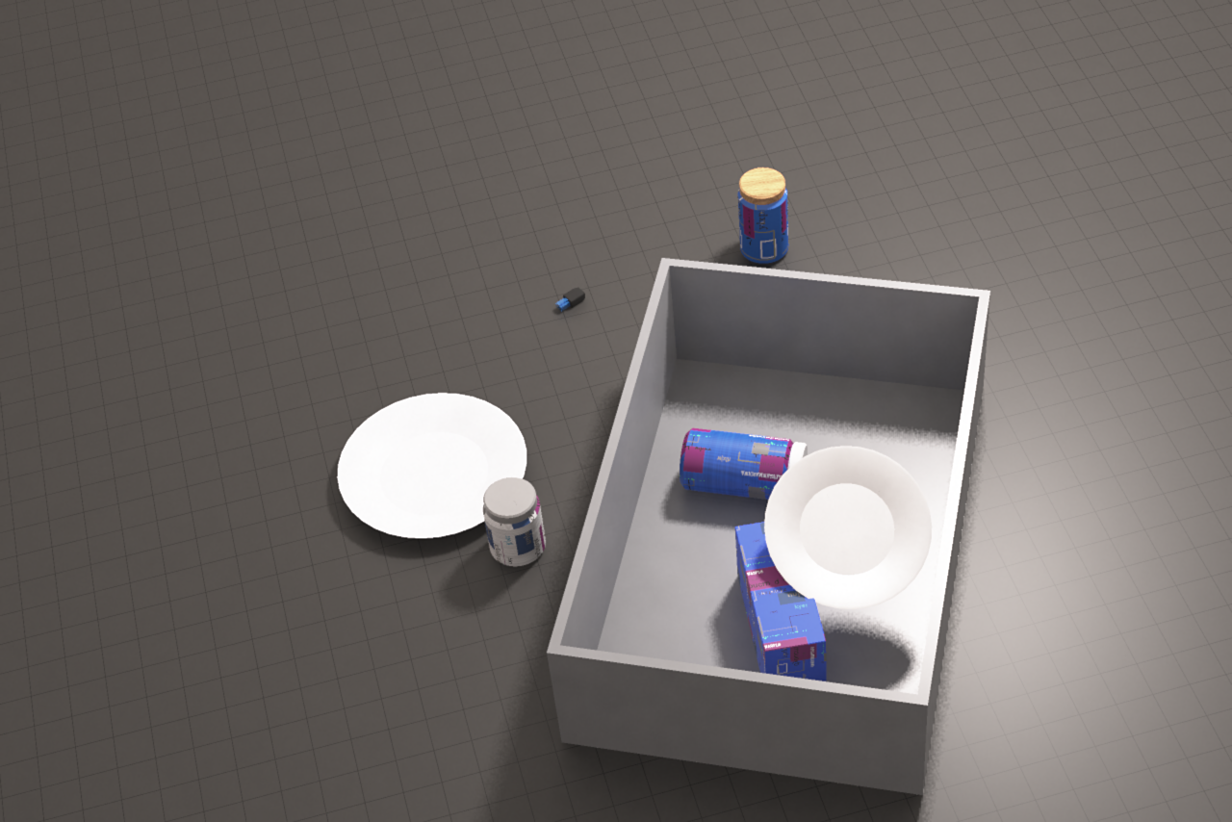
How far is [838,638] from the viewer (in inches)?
98.24

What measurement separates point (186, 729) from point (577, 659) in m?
0.49

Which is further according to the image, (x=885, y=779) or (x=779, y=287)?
(x=779, y=287)

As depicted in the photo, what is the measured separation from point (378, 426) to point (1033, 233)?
0.90 metres

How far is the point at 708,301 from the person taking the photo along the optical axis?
2.71 metres

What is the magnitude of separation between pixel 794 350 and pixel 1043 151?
0.54m

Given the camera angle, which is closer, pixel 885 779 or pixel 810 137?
pixel 885 779

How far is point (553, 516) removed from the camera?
8.697 feet

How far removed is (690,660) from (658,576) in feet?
0.42

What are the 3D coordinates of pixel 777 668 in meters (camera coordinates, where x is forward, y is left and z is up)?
(2.405, -0.177, -0.282)

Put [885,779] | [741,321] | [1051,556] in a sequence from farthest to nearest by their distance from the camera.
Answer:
1. [741,321]
2. [1051,556]
3. [885,779]

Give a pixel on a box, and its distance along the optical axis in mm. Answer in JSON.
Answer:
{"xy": [778, 612], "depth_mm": 2411}

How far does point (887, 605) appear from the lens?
99.25 inches

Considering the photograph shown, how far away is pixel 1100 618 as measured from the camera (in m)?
2.49

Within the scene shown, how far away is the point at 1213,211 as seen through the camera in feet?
9.57

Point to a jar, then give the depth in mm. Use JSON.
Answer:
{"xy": [735, 462], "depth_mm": 2594}

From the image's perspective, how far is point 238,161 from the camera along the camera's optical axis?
313.3 cm

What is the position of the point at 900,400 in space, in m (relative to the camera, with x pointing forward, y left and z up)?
(2.729, -0.354, 0.013)

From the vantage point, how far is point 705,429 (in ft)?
8.64
